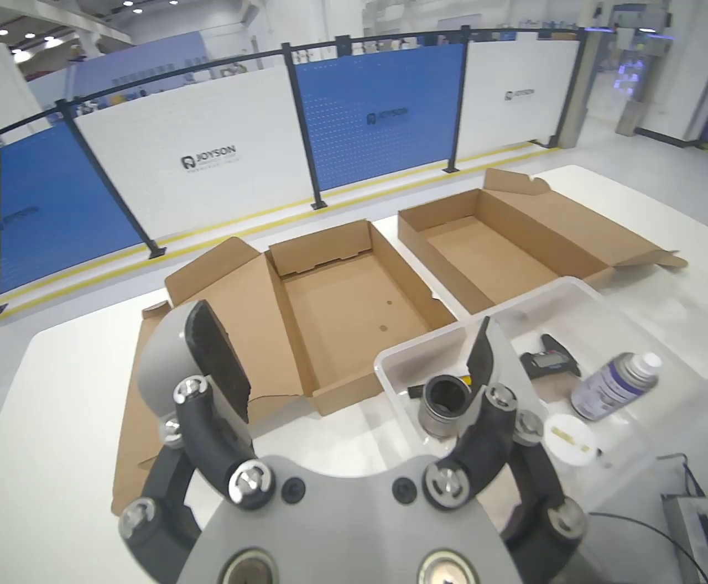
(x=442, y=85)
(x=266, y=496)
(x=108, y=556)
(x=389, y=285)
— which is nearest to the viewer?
(x=266, y=496)

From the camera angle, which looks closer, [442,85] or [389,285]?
[389,285]

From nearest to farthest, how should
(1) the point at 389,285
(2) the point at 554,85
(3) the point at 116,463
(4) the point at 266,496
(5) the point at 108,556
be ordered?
1. (4) the point at 266,496
2. (5) the point at 108,556
3. (3) the point at 116,463
4. (1) the point at 389,285
5. (2) the point at 554,85

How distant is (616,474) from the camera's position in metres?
0.225

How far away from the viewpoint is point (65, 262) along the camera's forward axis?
6.764 ft

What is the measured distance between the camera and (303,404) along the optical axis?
0.360 meters

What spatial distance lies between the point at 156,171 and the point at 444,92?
8.108 feet

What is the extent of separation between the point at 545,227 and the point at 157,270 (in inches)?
97.06

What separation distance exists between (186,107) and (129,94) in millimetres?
366

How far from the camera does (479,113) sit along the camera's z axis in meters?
2.477

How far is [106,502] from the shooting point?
29.4cm

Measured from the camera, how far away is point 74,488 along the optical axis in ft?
1.003

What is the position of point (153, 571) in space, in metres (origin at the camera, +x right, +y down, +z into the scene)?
(-0.046, 0.062, 0.054)

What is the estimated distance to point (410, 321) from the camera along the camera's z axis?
436 millimetres

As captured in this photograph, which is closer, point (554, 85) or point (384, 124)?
point (384, 124)

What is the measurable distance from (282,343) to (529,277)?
17.60 inches

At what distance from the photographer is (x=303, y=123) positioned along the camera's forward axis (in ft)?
6.760

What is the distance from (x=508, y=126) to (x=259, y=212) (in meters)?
2.727

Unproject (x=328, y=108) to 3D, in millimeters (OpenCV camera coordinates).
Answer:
(-170, -1556, 2048)

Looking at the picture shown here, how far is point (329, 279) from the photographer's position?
52.5cm

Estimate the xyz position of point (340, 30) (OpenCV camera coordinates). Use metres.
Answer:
(-0.084, -2.427, 2.200)

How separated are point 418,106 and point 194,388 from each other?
9.438 ft

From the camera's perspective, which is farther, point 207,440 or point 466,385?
point 466,385
